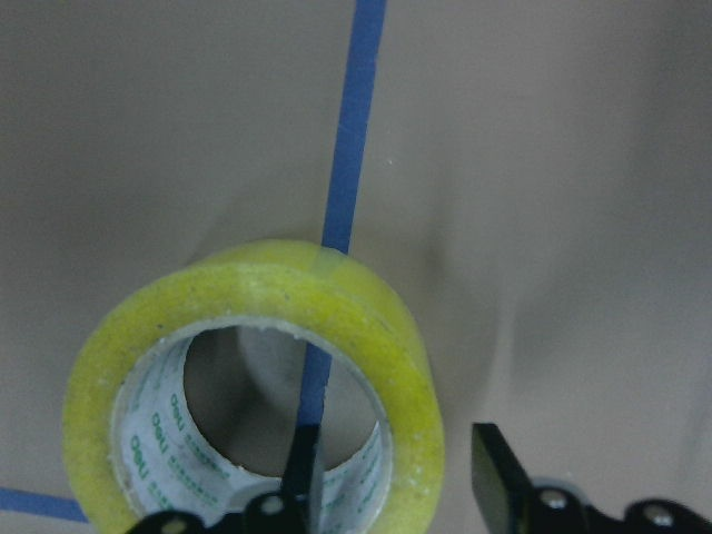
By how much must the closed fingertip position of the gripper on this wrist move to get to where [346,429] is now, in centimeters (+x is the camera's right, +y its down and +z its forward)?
(-1.6, 0.4, 3.7)

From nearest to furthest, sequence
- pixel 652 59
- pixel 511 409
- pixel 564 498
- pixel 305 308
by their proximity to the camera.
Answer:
pixel 564 498
pixel 305 308
pixel 652 59
pixel 511 409

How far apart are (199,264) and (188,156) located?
0.038m

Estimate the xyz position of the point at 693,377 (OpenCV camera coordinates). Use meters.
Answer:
(0.122, 0.040, 0.187)

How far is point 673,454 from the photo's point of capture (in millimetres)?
192

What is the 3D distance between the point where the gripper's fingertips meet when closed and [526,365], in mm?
61

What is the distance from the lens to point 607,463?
0.637ft

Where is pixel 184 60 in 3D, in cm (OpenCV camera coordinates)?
(-5.9, -7.0, 17.5)

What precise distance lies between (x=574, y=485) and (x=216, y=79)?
0.198 m

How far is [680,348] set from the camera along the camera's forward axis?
18.5cm

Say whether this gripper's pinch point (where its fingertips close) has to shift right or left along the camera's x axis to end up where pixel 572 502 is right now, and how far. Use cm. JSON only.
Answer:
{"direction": "right", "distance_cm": 3.4}

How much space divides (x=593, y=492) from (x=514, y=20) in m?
0.173

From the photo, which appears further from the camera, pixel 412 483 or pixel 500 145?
pixel 500 145

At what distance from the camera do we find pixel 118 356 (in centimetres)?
14.0

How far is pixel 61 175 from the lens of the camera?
0.608ft

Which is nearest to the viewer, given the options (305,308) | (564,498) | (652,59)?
(564,498)

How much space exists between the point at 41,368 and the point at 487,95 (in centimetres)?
19.4

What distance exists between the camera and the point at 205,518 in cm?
17.1

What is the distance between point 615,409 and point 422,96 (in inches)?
5.24

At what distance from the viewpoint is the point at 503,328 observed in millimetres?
187

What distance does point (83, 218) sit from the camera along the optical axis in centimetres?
18.8

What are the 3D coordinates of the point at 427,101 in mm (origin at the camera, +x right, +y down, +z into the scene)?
(23, -56, 174)

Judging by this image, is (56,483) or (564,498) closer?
(564,498)

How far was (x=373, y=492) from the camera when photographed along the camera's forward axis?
0.515 ft

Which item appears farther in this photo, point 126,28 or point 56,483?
point 56,483

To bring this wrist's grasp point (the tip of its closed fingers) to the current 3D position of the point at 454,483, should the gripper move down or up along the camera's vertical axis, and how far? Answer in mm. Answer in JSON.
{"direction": "down", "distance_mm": 25}

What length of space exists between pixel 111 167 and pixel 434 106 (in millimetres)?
115
